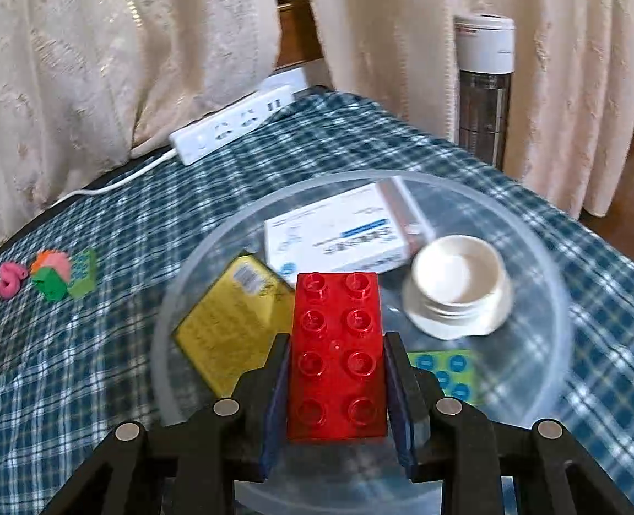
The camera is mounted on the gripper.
At what distance from the camera does pixel (508, 409) appear? Tell me briefly. The camera is separated from pixel (508, 409) by 13.4 cm.
Pick the nearer of pixel (431, 498) and pixel (541, 156). Tell me briefly. Weighing pixel (431, 498) against pixel (541, 156) for camera distance, the nearer is pixel (431, 498).
In three-dimensional space, how far apart are pixel (521, 320) and pixel (445, 304)? Tell me briefly. In the real scene, pixel (521, 320) and pixel (445, 304) are separated by 5.2 cm, point to point.
what depth is pixel (275, 303) at
Tell me briefly. The depth of pixel (275, 303) is 15.4 cm.
How much distance separates the camera from pixel (445, 304)? Tell me briefly. The camera is separated from pixel (445, 304) by 16.0 cm.
What distance separates pixel (431, 498) from pixel (275, 303)? Tell me briefly. Pixel (431, 498) and pixel (275, 303) are 10.6 cm apart.
With pixel (521, 320) as zero, what's the depth of pixel (568, 131)? Tell me briefly. Compared with pixel (521, 320), pixel (568, 131) is farther from the lens by 62.2 cm.
